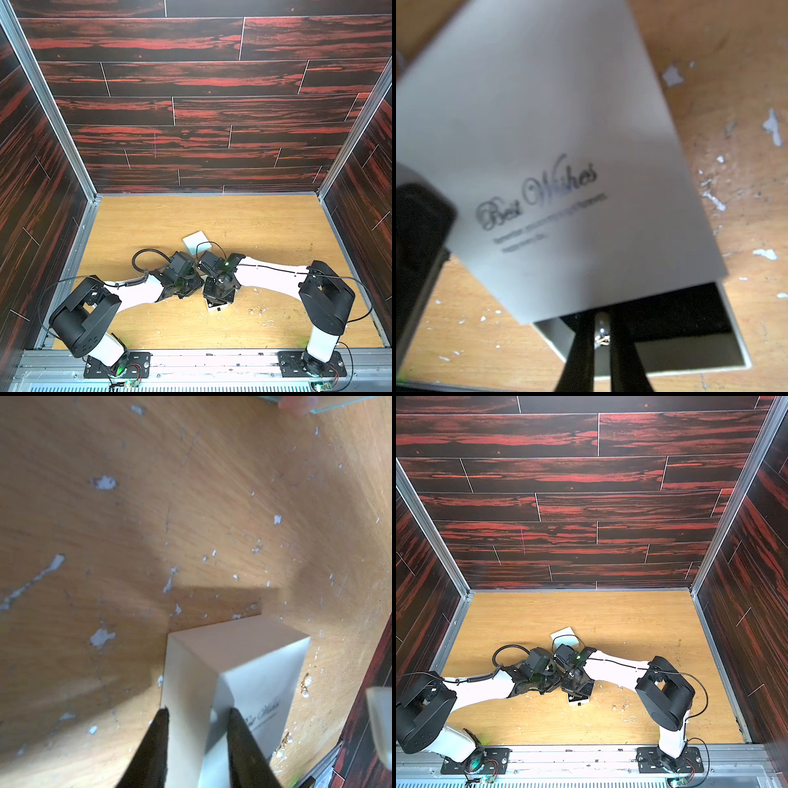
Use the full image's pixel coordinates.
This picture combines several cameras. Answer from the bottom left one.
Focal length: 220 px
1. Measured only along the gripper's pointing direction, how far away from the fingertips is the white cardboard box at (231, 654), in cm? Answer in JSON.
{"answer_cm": 1.2}
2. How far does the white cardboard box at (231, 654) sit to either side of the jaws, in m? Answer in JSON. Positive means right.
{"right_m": 0.018}
